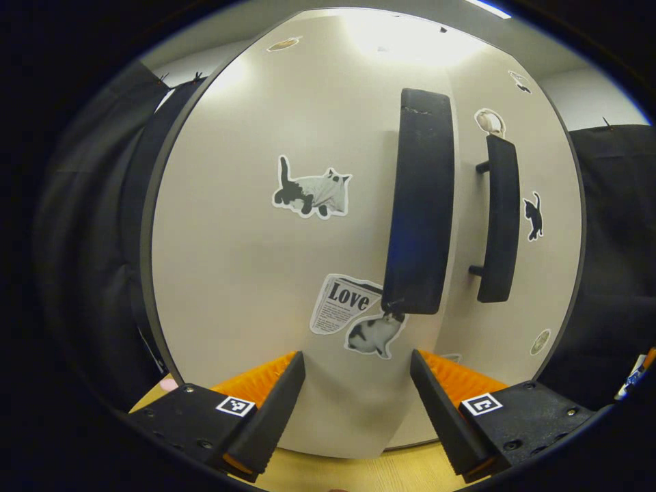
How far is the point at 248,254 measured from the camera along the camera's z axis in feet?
0.50

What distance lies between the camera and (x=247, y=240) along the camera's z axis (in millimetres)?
153

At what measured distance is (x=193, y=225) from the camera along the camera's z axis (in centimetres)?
15.7

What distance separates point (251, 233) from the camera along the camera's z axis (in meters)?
0.15

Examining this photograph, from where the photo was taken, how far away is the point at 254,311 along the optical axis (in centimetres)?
15.4

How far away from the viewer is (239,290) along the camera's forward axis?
0.15 m

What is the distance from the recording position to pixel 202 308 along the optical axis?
0.16 meters

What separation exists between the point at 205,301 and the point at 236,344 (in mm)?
48

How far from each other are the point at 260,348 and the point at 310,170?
161 millimetres

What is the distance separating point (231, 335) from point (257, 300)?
4.8 centimetres

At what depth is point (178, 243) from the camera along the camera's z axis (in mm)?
158

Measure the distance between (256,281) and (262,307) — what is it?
2.2cm

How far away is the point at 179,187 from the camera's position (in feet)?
0.51

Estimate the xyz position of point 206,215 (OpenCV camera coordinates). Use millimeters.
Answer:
(-99, -27, 156)

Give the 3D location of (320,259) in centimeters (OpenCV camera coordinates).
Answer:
(-0.5, 1.0, 14.9)

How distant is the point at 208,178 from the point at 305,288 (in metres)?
0.13

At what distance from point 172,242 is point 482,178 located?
267 millimetres

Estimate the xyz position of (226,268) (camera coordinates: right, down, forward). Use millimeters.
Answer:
(-79, 19, 155)
